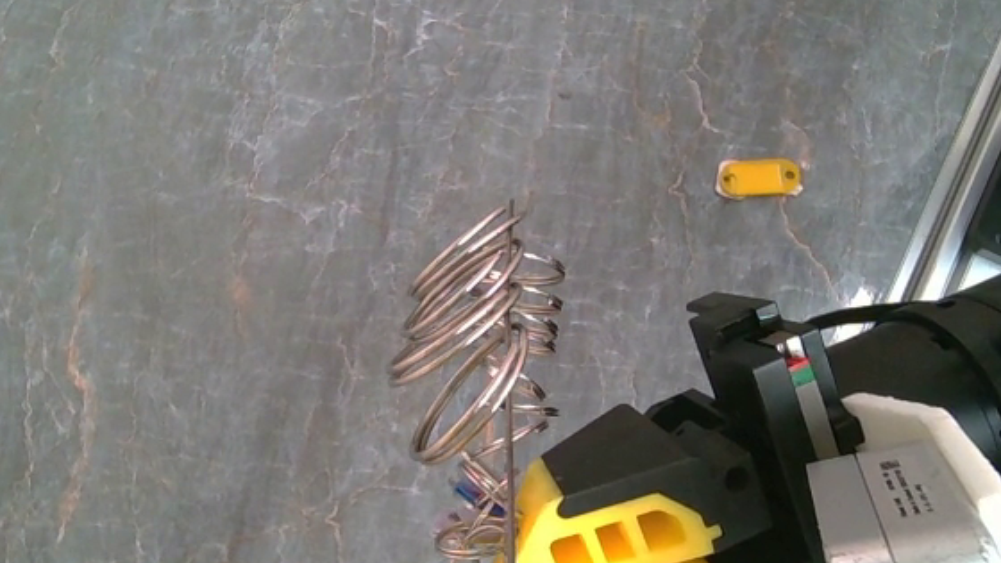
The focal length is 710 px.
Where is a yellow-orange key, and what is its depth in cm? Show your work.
Pixel: (758, 176)
Edge pixels: (715, 180), (801, 176)
Span in pixels = √((801 - 715)² + (180 - 176)²) = 86 px
Real span ≈ 5.3 cm
Distance = focal length × real span / span in pixels = 710 × 5.3 / 86 = 43.8 cm
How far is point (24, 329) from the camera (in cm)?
44.1
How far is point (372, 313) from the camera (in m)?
0.434
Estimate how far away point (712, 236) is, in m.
0.431
